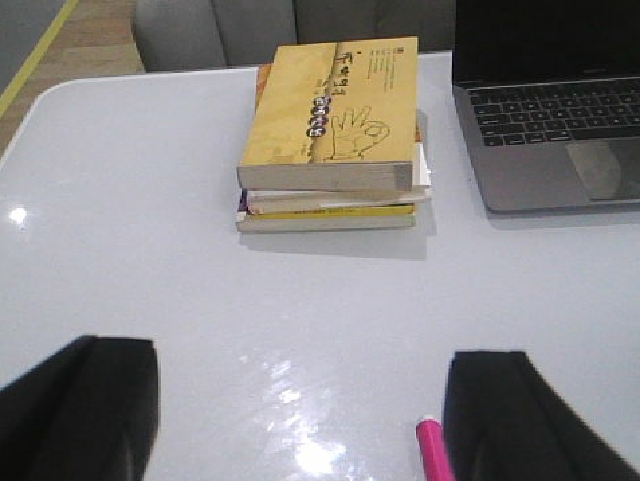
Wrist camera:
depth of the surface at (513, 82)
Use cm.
About 70.4cm
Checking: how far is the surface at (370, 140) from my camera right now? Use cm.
About 54.4cm
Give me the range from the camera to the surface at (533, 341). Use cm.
About 46.6cm
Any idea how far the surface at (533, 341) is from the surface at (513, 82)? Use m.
About 0.341m
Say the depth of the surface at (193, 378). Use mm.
About 464mm
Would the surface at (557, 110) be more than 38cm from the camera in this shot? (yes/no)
Yes
